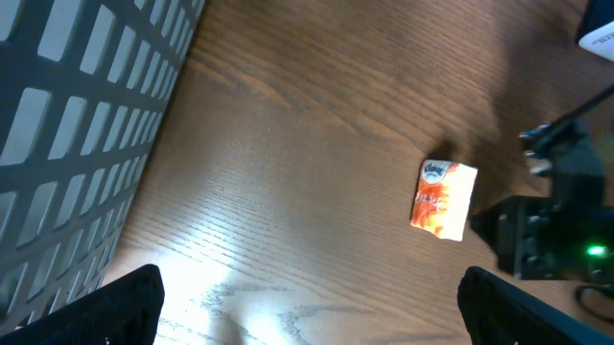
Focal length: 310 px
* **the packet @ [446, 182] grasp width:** 0.052 m
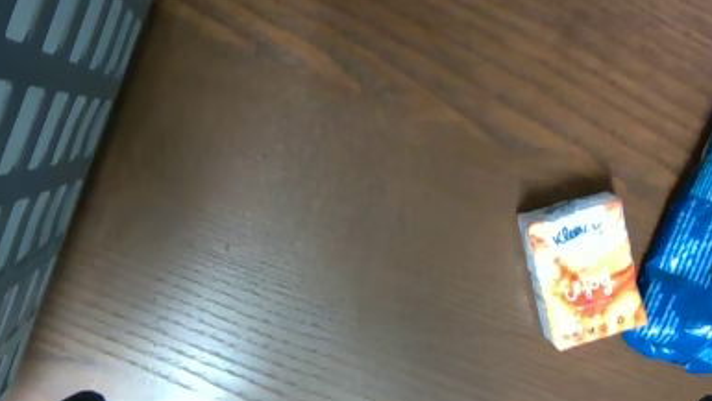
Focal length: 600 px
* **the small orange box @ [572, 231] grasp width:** 0.054 m
